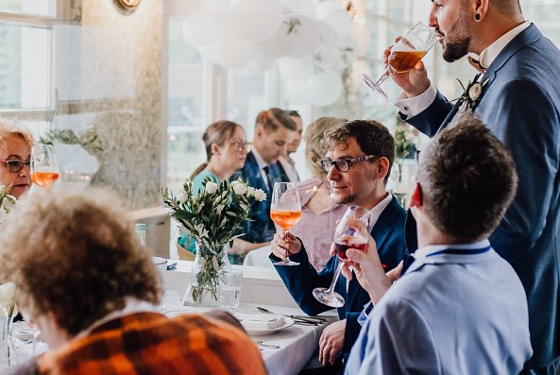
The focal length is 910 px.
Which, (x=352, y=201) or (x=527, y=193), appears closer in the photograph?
(x=527, y=193)

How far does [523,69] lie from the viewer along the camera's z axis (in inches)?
86.6

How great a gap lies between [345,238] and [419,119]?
0.63 meters

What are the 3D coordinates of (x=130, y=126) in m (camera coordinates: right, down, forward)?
(-0.84, -0.34, 5.07)

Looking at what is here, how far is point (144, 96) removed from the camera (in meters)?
5.19

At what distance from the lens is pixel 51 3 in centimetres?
465

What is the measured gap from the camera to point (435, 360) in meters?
1.63

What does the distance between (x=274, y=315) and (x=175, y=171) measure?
103 inches

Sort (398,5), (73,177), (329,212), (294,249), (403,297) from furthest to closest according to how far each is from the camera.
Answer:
(398,5) → (73,177) → (329,212) → (294,249) → (403,297)

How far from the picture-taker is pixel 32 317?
128 cm

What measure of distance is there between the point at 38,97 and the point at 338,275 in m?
2.65

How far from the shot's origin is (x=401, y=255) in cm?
267

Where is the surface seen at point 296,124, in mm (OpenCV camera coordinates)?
(79, -320, 4612)

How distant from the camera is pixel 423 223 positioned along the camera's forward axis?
1.78 metres

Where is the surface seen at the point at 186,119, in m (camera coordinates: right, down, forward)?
(-0.55, -0.40, 5.32)

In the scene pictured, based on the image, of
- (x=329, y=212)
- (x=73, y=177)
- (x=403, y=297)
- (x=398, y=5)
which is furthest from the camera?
(x=398, y=5)

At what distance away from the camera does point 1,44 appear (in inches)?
173

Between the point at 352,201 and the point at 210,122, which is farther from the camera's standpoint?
the point at 210,122

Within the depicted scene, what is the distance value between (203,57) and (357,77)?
0.85 m

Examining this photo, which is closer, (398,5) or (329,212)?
(329,212)

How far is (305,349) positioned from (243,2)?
3.19m

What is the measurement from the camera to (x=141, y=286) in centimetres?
128

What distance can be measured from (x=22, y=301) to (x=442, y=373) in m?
0.76
